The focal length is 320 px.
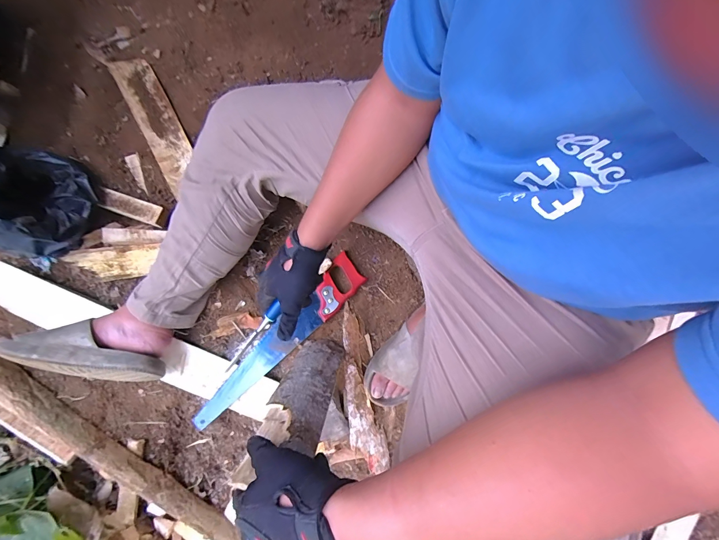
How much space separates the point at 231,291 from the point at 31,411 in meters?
0.474

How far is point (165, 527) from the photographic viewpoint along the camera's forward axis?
2.274 ft

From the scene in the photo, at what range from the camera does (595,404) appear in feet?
0.722

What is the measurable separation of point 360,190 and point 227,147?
0.872 ft

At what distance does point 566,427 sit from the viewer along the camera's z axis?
8.57 inches

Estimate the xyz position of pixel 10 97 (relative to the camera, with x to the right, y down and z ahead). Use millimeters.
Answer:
(-855, -421, 787)

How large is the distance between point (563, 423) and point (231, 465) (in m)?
0.731

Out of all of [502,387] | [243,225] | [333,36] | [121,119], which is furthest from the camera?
[121,119]

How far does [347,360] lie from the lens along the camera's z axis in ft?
2.231

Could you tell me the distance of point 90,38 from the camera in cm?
82.1

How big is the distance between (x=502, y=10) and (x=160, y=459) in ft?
3.114

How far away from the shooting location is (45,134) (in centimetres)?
83.5

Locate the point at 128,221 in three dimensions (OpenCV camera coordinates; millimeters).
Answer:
(-547, -115, 763)

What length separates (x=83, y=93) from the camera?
30.53 inches

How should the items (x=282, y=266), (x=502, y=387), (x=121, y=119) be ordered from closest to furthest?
1. (x=502, y=387)
2. (x=282, y=266)
3. (x=121, y=119)

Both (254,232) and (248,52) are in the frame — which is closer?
(254,232)

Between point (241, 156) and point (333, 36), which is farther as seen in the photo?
point (333, 36)

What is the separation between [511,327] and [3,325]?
104.7cm

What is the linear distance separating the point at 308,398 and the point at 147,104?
784mm

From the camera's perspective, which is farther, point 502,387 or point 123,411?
point 123,411

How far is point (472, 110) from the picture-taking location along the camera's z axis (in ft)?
0.918

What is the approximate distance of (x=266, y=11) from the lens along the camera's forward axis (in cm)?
68.8

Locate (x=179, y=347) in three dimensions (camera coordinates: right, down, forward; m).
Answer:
(-0.380, 0.163, 0.678)
